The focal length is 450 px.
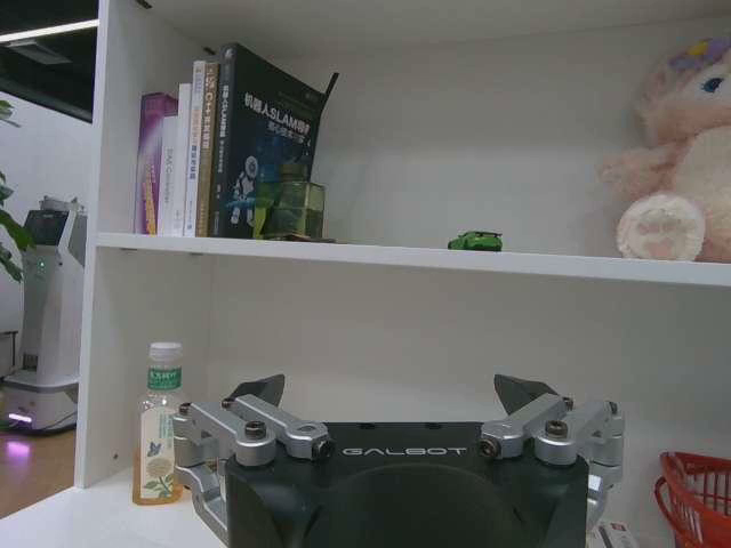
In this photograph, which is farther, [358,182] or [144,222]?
[358,182]

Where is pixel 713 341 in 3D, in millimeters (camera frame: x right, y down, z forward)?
(437, 79, 562)

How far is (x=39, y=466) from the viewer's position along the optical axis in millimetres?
2175

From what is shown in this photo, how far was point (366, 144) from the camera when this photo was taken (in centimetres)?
71.6

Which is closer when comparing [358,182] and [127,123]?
[127,123]

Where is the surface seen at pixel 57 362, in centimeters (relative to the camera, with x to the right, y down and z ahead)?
(-177.4, 47.7, 255.3)

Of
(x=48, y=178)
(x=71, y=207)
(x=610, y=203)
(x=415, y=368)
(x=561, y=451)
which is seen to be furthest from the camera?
(x=48, y=178)

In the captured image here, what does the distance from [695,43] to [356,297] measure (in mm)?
541

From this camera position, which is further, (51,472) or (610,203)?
(51,472)

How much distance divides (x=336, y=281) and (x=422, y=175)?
21.5 centimetres

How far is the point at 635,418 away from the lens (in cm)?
59.0

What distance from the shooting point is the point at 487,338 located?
0.65 m

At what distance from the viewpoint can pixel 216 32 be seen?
0.69 meters

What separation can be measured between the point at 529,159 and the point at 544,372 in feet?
0.99

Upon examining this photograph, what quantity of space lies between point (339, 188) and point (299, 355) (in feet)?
0.93

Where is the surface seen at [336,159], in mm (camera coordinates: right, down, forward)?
(-50, -197, 734)

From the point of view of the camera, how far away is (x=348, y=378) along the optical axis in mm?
724

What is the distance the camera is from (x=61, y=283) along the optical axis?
2.54m

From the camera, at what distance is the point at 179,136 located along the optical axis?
1.993ft

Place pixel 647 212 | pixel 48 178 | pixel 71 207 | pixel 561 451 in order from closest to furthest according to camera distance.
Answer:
pixel 561 451
pixel 647 212
pixel 71 207
pixel 48 178

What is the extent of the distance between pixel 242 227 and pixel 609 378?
1.766ft

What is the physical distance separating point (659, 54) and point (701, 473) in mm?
537

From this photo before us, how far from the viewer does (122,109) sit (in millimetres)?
613
